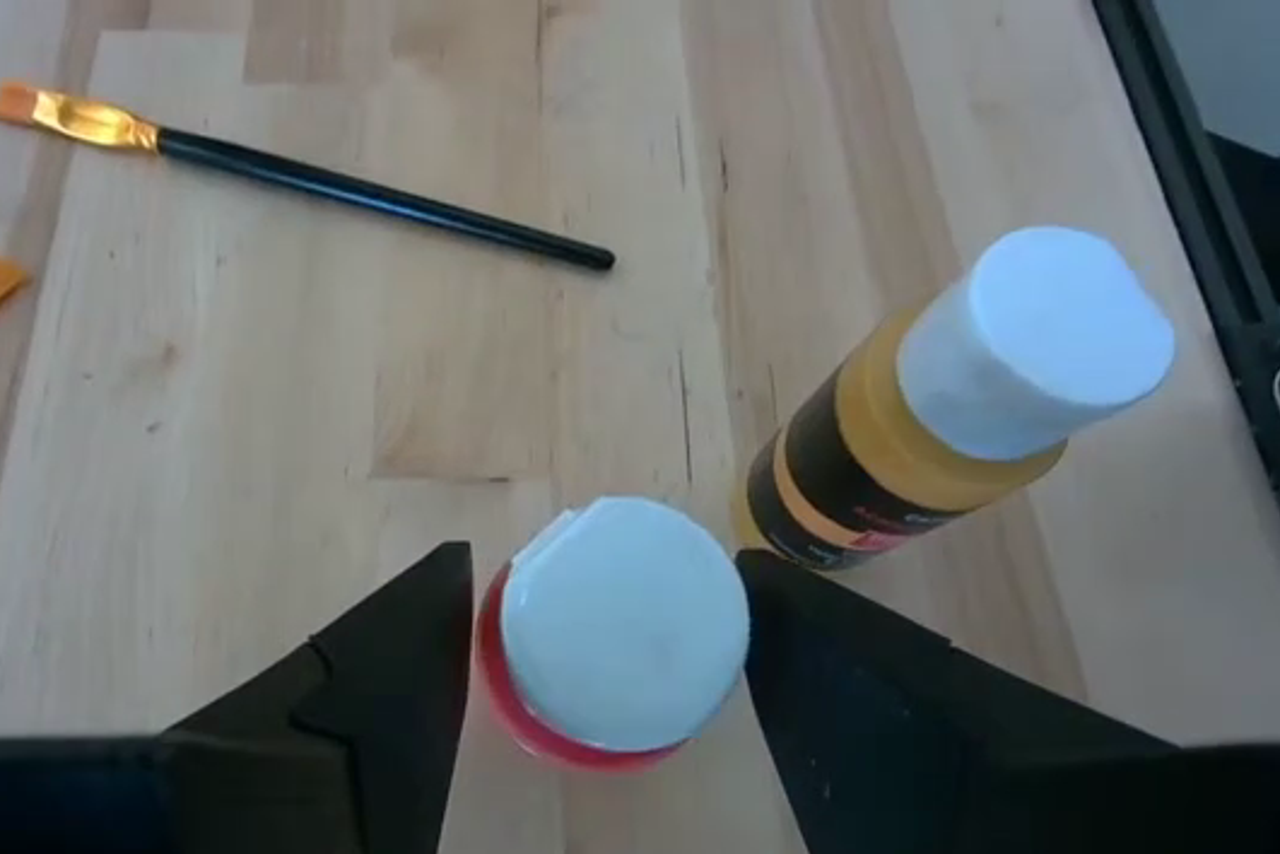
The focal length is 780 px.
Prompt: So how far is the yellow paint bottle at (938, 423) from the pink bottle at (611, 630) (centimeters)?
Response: 5.9 cm

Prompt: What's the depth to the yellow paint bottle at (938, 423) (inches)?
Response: 4.4 in

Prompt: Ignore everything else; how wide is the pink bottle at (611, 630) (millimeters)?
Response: 33 mm

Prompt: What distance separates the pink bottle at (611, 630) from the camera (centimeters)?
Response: 8.7 cm

